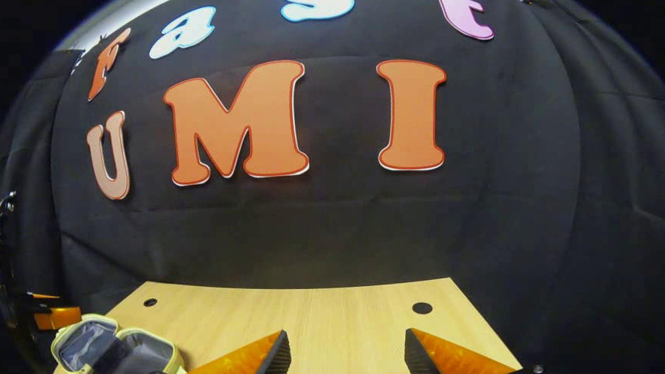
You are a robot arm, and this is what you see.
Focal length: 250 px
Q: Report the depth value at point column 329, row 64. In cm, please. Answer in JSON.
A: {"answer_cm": 48.5}
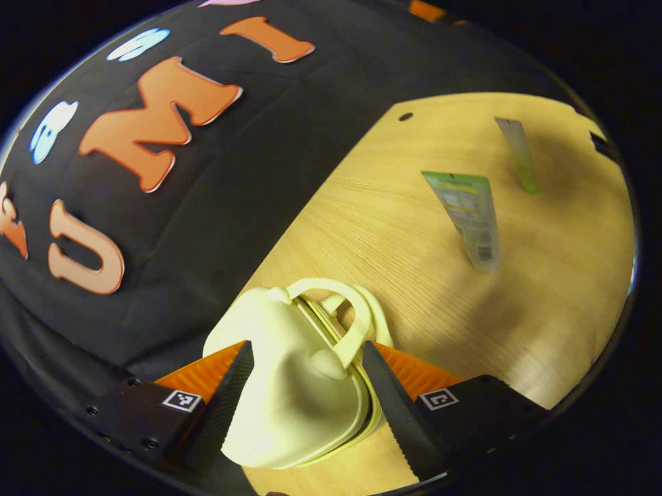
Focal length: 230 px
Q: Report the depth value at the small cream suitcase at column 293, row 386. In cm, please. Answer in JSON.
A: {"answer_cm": 16.1}
